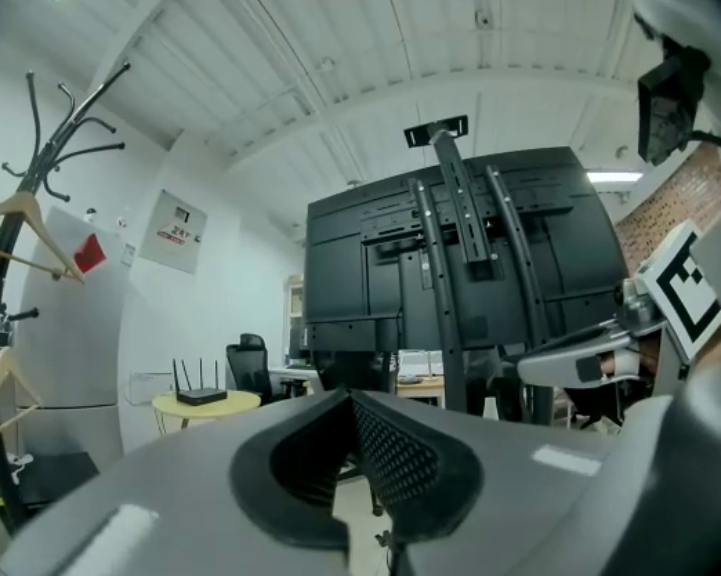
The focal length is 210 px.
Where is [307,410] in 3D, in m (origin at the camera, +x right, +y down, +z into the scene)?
(-0.023, 0.054, 0.082)

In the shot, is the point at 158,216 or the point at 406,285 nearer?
the point at 406,285

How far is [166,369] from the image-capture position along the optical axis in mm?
1071

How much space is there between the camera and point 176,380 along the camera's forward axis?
2.649 ft

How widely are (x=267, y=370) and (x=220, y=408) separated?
1.260m

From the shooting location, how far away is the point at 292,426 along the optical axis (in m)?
0.068

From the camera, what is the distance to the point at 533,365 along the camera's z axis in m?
0.146

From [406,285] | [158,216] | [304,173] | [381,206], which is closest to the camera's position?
[406,285]

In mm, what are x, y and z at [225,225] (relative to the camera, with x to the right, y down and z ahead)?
(-1310, -615, 1761)

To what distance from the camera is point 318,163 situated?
6.743 feet

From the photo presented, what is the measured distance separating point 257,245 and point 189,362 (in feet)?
5.254

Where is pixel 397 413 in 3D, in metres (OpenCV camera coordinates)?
(0.016, 0.053, 0.080)

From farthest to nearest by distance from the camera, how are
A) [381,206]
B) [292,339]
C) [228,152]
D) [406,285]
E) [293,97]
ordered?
[292,339]
[228,152]
[293,97]
[381,206]
[406,285]

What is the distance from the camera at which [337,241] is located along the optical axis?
2.646 feet

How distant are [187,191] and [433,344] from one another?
2.093 metres

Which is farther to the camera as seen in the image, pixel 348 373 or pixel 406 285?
pixel 348 373

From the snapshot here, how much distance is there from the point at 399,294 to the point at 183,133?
92.83 inches

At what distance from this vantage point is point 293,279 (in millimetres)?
2848

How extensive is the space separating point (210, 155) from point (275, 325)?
2085 millimetres

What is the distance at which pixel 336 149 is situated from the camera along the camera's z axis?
1.854m

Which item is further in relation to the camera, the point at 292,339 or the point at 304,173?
the point at 292,339

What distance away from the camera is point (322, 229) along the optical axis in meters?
0.855

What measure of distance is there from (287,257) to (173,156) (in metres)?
1.995
